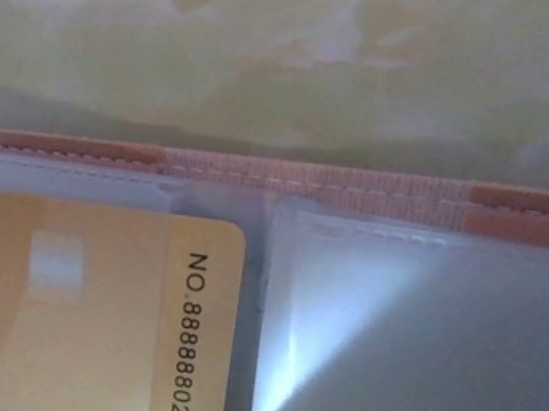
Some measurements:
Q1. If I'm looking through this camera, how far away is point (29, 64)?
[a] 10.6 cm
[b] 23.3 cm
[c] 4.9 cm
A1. [a]

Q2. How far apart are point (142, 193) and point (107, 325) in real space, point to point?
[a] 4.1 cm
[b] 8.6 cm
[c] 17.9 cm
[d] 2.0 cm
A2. [d]

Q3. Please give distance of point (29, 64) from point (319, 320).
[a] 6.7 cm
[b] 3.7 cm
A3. [a]

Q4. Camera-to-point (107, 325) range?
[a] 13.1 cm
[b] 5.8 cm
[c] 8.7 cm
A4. [c]

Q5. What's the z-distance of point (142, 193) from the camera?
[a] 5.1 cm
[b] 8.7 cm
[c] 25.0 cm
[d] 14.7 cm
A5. [b]

